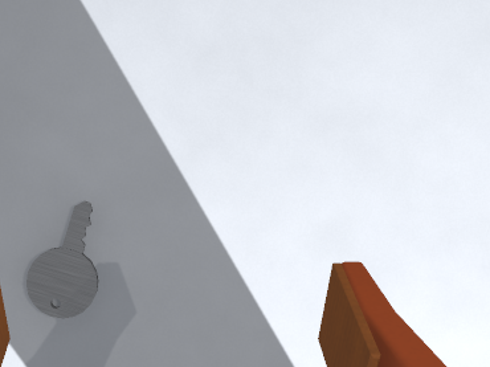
would 3 cm of forward travel leave the gripper short of the key at pixel column 65, row 272
(Y/N)
=> Y
What's the sideways correction so the jaws line up with the key at pixel column 65, row 272 in centimetres? Number only. Count right as positive.
=> -3.8
How far ahead of the fingertips is point column 70, row 192, measured along the gripper's pointing direction in centimetres? Number only.
=> 9.2
gap between jaw tips and point column 126, row 89 in centimetres? Number only.
=> 11.2
Is point column 200, row 228 within a radius of 17 cm around the gripper fingertips? (Y/N)
=> Y
left or right to line up w/ point column 70, row 192?
=> left
